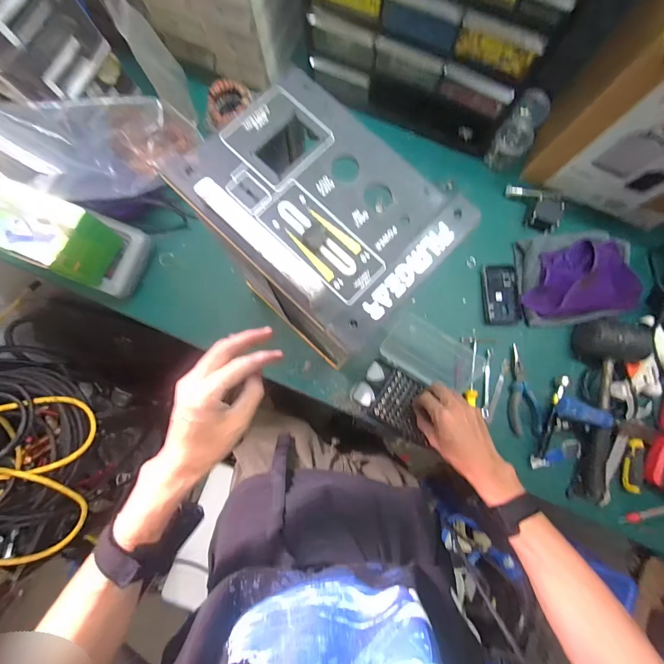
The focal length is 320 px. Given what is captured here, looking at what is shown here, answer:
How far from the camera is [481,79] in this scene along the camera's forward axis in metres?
0.489

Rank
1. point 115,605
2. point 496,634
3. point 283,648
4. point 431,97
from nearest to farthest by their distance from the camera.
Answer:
point 283,648 < point 115,605 < point 431,97 < point 496,634

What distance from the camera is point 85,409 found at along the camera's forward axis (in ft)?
2.239

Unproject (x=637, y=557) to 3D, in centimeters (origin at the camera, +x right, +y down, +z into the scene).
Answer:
(107.8, 79.6, 114.5)

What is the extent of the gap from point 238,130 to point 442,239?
20.1cm

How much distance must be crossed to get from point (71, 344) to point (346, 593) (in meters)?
1.091

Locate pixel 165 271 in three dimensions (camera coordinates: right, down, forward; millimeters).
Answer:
(-327, -118, 636)

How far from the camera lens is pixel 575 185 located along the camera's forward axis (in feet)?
1.927

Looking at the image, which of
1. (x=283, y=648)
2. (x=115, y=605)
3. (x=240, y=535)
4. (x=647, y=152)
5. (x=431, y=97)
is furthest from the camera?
(x=431, y=97)

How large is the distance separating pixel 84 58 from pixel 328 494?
81.2 cm

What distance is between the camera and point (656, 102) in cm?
40.5

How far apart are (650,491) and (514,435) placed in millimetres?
227

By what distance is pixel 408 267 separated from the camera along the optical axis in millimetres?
256

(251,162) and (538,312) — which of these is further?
(538,312)

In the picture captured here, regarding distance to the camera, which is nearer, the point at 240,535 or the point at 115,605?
the point at 115,605

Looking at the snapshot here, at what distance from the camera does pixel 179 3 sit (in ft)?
1.744

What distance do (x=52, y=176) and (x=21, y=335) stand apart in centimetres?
69.3

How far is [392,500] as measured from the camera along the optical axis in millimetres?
477

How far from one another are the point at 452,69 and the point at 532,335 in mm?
462

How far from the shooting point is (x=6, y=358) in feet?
2.804

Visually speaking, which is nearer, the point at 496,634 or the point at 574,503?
the point at 574,503

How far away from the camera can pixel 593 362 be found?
1.917 feet

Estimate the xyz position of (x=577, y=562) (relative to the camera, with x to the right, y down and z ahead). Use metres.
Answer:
(0.272, 0.255, 0.359)
